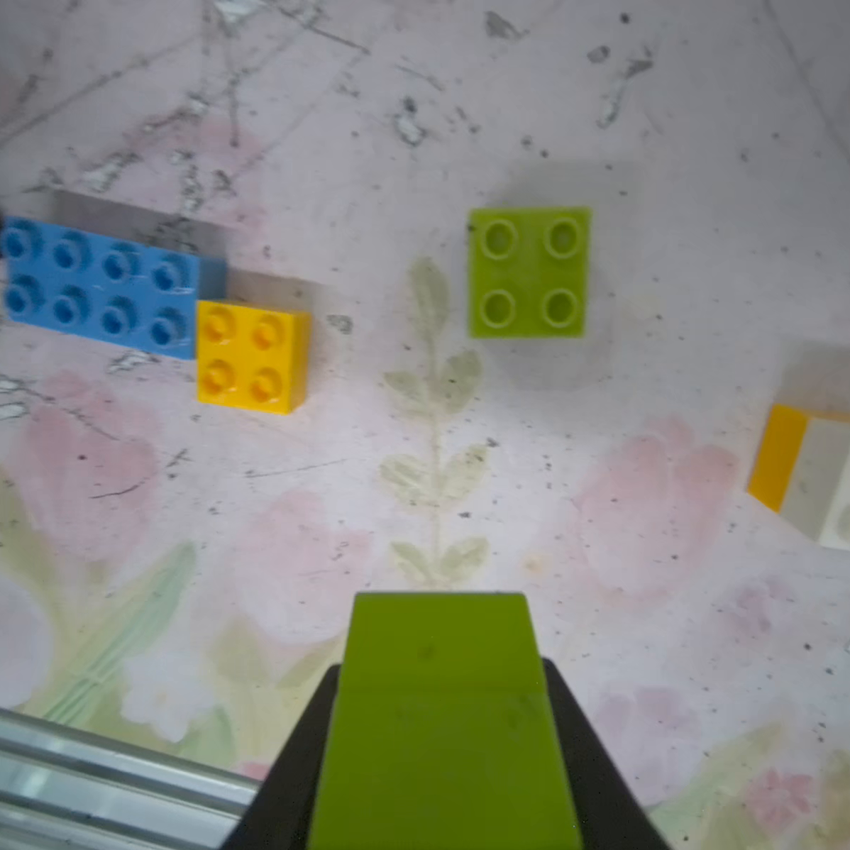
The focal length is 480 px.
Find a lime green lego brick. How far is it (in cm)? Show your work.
Position in the image: (532, 243)
Endpoints: (469, 272), (586, 272)
Apparent size = 586 − 469 = 117 px
True size ≈ 3.0 cm
Depth = focal length × true size / apparent size = 480 × 3.0 / 117 = 12.3 cm
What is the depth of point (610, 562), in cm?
18.4
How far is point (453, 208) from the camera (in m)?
0.158
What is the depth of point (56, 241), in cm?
14.6
